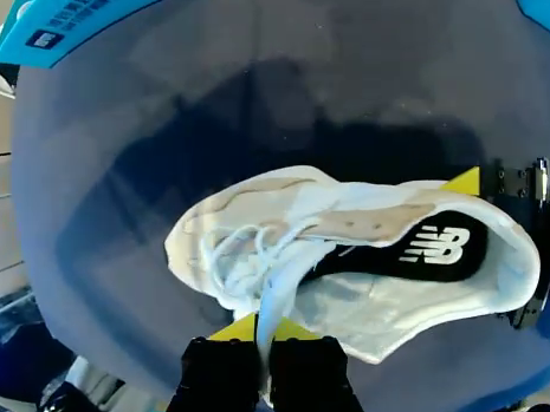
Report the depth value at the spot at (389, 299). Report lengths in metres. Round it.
That's 0.16 m.
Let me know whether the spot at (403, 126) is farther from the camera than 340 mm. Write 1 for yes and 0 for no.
0
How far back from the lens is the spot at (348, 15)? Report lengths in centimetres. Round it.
The spot at (348, 15) sits about 18 cm away.
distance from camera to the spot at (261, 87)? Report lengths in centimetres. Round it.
It's 21 cm away.
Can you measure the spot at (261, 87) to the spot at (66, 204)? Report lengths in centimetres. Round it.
Around 35 cm, point to point.
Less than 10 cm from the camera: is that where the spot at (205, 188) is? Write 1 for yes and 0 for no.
0
